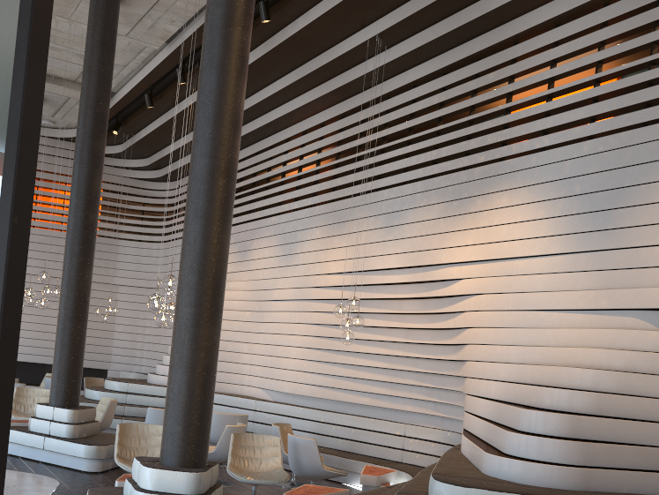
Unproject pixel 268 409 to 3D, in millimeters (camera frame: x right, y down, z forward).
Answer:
(-950, 2507, 11848)

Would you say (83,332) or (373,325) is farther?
(373,325)

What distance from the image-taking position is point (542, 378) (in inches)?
262

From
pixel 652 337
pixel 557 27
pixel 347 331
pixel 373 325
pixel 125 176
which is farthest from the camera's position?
pixel 125 176

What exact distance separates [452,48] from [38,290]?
1175cm

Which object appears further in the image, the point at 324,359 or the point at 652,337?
the point at 324,359

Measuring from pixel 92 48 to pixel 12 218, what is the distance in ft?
31.3

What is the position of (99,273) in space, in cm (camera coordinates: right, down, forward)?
(-528, 60, 1783)

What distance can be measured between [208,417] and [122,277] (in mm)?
12668

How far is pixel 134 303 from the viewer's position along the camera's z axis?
1788 cm

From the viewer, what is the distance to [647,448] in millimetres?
5682

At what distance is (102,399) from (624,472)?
800 cm

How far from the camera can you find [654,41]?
23.5ft

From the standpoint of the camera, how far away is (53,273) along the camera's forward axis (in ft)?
57.6

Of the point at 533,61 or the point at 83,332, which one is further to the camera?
the point at 83,332

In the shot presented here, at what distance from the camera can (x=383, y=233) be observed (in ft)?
33.3

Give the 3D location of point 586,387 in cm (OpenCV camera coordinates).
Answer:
(204, 111, 613)

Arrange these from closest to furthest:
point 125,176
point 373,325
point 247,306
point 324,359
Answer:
point 373,325, point 324,359, point 247,306, point 125,176

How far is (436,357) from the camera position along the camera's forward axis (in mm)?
9533

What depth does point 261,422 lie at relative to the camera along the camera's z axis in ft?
39.1

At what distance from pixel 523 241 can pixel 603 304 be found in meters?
1.29

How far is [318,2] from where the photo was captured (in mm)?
9959

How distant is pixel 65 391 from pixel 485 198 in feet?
18.4
